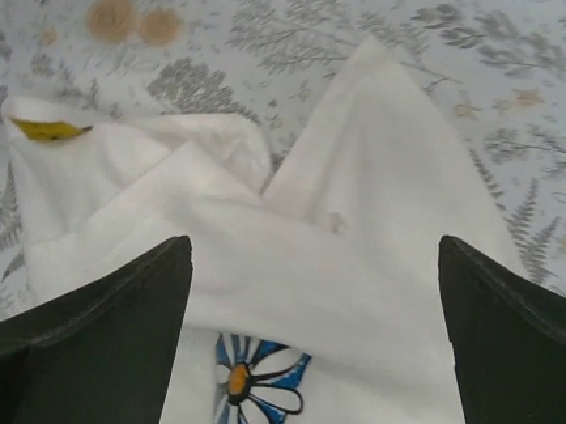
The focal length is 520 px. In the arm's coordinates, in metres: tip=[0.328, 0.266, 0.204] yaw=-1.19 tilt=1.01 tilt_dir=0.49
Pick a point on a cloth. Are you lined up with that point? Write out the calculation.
Cloth: pixel (315, 261)
Where the gripper would land, going straight down: (356, 250)
Offset right in the picture ≈ -0.021 m
Offset up in the picture ≈ -0.006 m
Picture right, in the arm's axes = (cos(yaw), sin(yaw)) = (cos(-1.19), sin(-1.19)) = (0.372, -0.928)
Picture up, in the arm's axes = (-sin(yaw), cos(yaw)) = (0.928, 0.372)
Move = offset right × picture right + offset up × picture up = -0.021 × (0.372, -0.928) + (-0.006) × (0.928, 0.372) = (-0.013, 0.017) m
Target = tip + move = (0.328, 0.266) + (-0.013, 0.017) = (0.315, 0.283) m
Length of the move = √((-0.013)² + 0.017²) = 0.021 m
Lined up (within 0.02 m)? 0.021 ≥ 0.02, so no
